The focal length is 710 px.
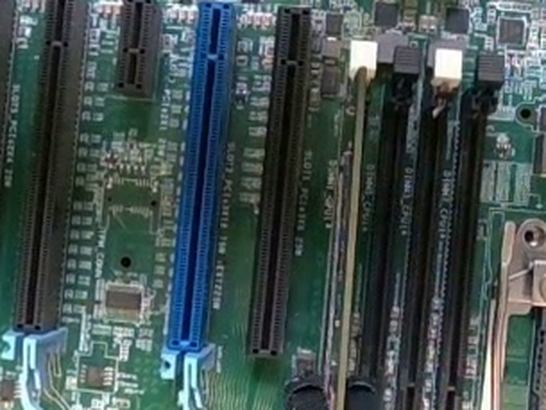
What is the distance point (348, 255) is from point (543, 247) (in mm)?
55

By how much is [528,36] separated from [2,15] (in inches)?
5.53

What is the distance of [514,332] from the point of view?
0.184 meters

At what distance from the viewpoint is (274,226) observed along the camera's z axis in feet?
0.603

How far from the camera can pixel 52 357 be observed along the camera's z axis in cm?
19.0

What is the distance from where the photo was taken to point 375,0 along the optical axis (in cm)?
19.0

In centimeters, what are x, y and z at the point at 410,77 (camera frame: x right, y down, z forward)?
(3.4, -3.1, 17.3)

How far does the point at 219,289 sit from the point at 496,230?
0.247ft

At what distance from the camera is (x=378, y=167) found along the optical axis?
185 millimetres

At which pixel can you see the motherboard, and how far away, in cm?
(135,215), 19.1 cm

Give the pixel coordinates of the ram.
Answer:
(344, 215)

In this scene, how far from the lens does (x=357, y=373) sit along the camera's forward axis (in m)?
0.184

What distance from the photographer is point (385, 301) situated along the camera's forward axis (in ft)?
0.603

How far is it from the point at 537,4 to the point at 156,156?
0.362ft

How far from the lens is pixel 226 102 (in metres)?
0.187

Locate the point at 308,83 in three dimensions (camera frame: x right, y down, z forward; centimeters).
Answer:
(0.9, -3.2, 18.6)
